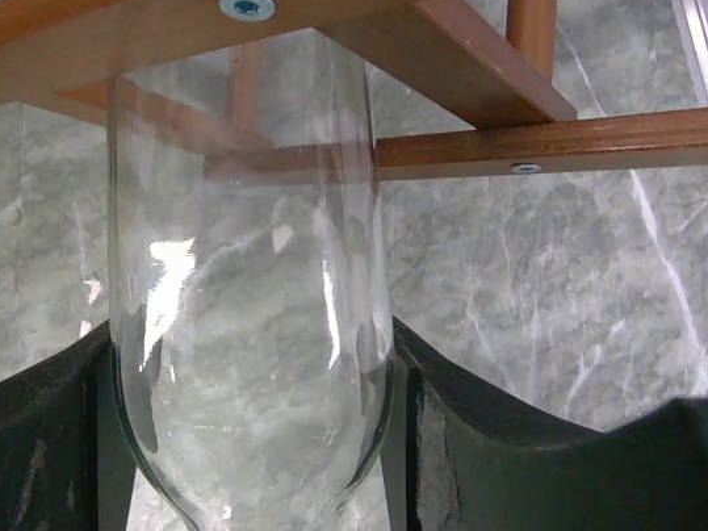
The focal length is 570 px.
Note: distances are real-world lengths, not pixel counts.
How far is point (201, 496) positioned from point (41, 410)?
0.039 m

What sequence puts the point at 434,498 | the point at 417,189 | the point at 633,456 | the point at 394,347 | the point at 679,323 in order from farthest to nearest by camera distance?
the point at 679,323 > the point at 417,189 > the point at 394,347 > the point at 434,498 > the point at 633,456

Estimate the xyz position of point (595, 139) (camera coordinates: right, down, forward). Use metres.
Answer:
(0.059, -0.031, 0.146)

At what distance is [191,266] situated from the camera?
0.342 ft

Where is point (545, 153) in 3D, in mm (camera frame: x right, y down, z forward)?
(48, -29, 150)

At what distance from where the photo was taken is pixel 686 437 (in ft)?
0.135

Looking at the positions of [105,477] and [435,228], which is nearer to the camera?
[105,477]

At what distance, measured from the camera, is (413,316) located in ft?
0.785

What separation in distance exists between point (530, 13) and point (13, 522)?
0.158 metres

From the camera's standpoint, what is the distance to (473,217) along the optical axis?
0.807 ft

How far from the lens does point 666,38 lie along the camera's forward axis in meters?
0.267

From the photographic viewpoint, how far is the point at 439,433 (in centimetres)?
9.3

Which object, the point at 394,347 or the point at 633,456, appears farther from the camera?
the point at 394,347

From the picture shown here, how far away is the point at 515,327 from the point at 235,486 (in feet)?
0.550

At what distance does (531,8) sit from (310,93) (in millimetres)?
78

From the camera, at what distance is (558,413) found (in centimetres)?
25.2

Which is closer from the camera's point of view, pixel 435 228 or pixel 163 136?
pixel 163 136

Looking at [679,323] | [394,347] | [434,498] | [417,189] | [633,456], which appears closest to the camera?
[633,456]

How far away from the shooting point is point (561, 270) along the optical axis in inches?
9.99

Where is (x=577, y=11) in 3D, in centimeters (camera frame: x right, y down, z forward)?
(9.7, -11.2, 25.9)

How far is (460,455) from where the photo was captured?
8.1cm

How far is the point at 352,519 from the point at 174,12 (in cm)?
20.6

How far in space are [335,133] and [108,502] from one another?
0.284 feet
